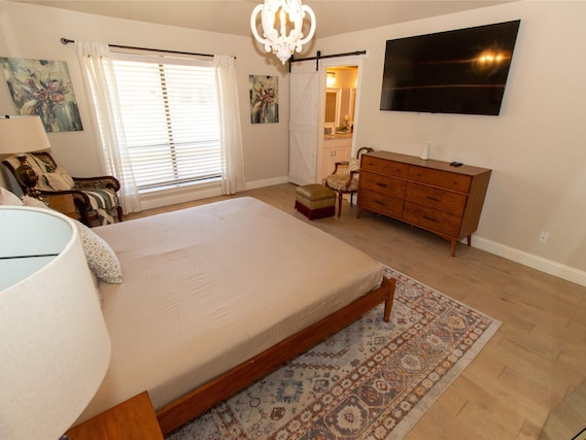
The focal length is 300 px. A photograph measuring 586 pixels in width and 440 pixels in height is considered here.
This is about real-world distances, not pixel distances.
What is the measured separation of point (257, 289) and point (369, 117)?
346cm

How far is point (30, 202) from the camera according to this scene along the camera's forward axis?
2.15 metres

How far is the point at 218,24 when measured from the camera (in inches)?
165

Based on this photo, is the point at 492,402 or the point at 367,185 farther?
the point at 367,185

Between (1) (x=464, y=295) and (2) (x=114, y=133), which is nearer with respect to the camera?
(1) (x=464, y=295)

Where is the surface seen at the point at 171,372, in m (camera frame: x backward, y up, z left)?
(-1.32, -0.65, 0.52)

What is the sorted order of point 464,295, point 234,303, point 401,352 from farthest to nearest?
point 464,295
point 401,352
point 234,303

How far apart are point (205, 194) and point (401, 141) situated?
10.6 feet

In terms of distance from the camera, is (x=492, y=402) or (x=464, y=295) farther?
(x=464, y=295)

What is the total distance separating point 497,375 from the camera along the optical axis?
188cm

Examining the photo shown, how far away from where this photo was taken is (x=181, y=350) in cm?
138

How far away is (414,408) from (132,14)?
4875mm

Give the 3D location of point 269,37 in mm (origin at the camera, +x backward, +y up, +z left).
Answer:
(-2201, 1325, 169)

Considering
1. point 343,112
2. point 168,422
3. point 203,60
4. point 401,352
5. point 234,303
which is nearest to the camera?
point 168,422

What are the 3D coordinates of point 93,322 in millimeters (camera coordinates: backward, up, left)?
(-562, -185, 362)

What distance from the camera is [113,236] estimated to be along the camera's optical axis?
7.85ft

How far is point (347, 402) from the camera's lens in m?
1.71

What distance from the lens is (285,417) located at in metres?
1.64

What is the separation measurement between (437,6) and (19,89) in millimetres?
4611

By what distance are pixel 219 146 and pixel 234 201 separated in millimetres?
2245

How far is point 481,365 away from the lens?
1952 millimetres

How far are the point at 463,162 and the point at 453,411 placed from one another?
271 centimetres

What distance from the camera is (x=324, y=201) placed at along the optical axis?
4.18m
